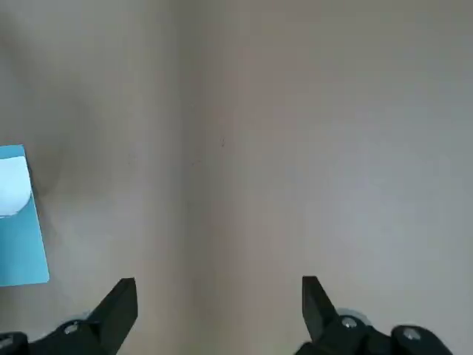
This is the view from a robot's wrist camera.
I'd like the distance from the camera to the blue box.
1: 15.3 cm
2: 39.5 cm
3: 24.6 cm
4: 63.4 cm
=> 4: 63.4 cm
